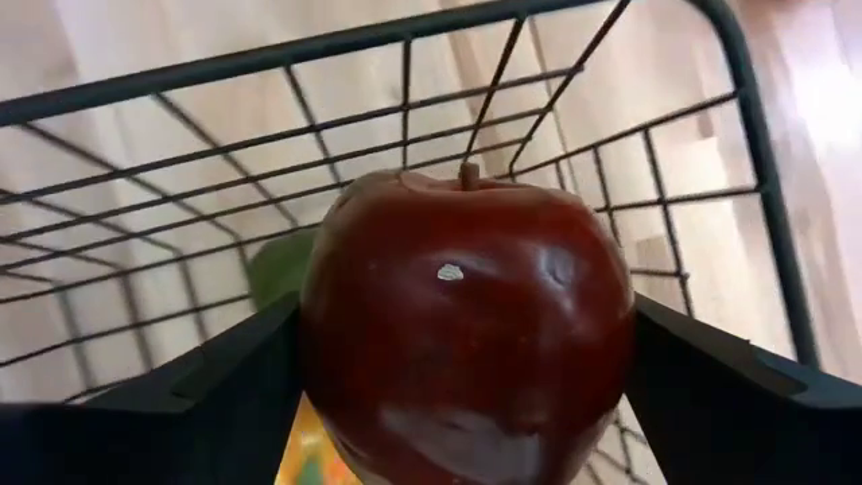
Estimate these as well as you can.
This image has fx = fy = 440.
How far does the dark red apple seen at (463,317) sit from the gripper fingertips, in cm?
roughly 3.3 cm
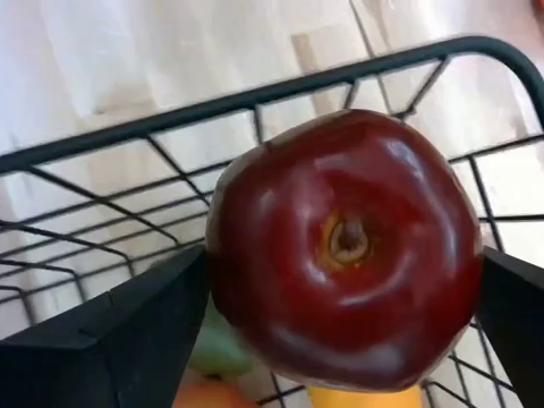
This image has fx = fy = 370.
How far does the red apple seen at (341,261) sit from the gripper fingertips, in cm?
roughly 2.7 cm
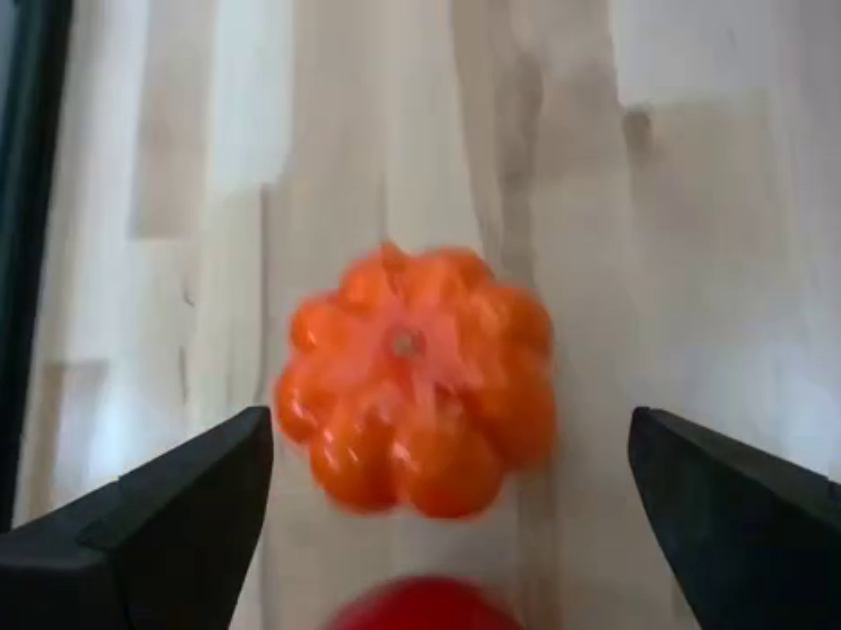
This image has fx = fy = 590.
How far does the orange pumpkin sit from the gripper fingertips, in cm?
roughly 3.5 cm
